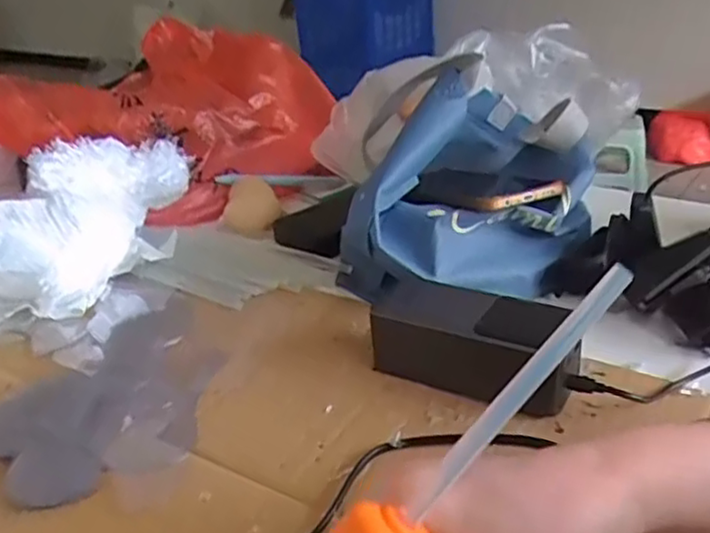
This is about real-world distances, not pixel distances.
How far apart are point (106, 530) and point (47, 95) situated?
0.588 meters

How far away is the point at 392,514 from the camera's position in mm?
215

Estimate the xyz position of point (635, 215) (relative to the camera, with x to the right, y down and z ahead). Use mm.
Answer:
(218, -40, 514)

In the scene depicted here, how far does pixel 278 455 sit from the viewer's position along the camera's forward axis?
408mm

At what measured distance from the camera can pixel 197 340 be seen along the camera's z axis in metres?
0.530

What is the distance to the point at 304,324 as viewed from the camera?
524 mm

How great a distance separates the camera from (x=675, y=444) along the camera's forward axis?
266 millimetres

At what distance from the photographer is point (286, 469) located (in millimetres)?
396

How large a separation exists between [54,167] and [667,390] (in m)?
0.554

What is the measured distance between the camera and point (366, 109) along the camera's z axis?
77.8 cm

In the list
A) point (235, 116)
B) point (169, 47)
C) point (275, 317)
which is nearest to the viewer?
point (275, 317)

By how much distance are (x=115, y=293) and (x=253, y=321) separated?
0.150 m

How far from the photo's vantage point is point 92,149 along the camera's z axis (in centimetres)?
67.8

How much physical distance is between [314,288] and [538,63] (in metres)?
0.319

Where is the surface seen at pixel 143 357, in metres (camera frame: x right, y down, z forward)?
(-0.155, 0.067, 0.509)

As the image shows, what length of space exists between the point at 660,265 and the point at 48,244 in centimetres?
48.6

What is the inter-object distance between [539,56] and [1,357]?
1.788ft

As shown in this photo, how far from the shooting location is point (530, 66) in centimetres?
66.6

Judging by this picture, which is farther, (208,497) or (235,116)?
(235,116)

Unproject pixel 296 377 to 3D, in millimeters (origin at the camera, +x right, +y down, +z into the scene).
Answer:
(-40, 76, 468)

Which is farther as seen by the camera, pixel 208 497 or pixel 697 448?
pixel 208 497

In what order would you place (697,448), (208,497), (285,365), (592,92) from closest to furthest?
1. (697,448)
2. (208,497)
3. (285,365)
4. (592,92)

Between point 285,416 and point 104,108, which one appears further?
point 104,108
